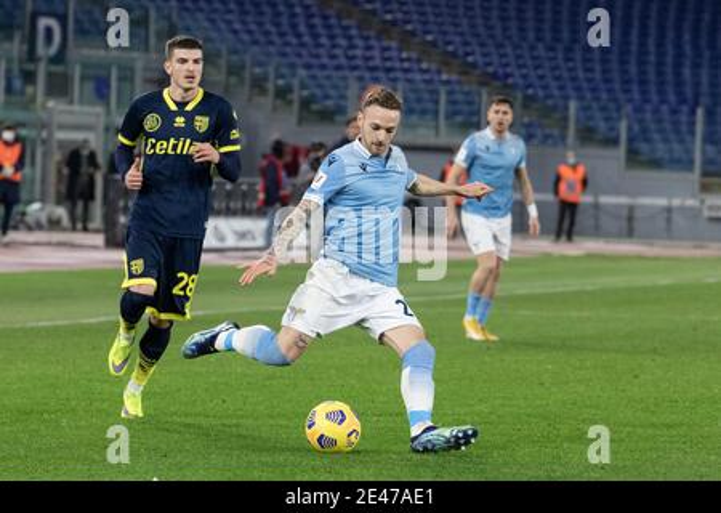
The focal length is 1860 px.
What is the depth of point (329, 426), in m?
10.000
